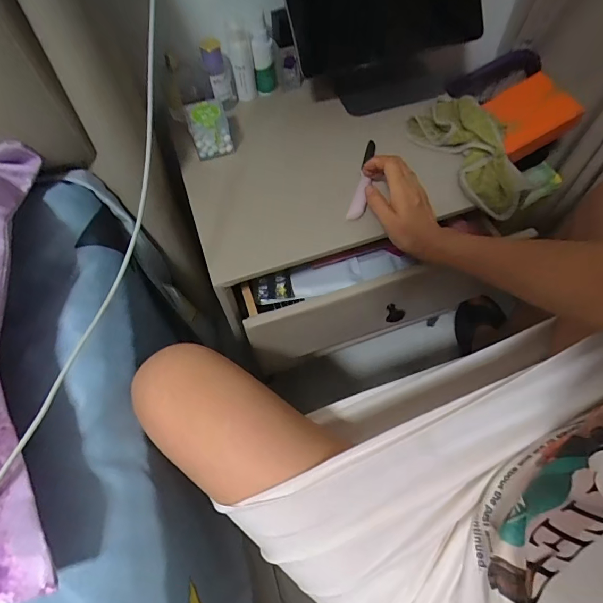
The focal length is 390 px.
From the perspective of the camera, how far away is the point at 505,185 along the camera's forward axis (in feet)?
1.778

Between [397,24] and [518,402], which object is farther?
[397,24]

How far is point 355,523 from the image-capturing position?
327 mm

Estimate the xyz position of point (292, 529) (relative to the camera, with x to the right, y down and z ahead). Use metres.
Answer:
(-0.007, 0.189, 0.324)

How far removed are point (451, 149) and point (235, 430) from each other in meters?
0.494

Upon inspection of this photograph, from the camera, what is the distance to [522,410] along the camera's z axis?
14.29 inches

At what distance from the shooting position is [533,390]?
1.211 feet

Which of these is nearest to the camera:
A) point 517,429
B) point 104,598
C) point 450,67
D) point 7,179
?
point 104,598

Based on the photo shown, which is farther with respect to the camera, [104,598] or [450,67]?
[450,67]

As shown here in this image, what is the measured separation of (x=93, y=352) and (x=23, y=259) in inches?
5.14

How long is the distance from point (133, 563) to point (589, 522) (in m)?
0.334

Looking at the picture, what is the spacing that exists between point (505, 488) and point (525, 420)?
0.071 metres

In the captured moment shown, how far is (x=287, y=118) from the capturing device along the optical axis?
70.1cm

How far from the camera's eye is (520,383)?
1.212 ft

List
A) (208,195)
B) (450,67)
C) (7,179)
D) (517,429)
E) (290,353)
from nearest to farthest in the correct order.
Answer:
(517,429) < (7,179) < (290,353) < (450,67) < (208,195)

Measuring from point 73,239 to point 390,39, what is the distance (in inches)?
18.57

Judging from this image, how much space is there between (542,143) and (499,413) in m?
0.595

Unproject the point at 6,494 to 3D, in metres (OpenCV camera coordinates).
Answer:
(-0.210, 0.137, 0.277)

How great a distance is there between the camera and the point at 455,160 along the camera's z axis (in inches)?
22.61

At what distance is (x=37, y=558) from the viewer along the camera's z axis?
26.9 centimetres

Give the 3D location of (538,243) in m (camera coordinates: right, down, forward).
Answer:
(0.250, -0.061, 0.413)

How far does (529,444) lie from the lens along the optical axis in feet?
1.124

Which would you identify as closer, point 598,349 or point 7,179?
point 598,349
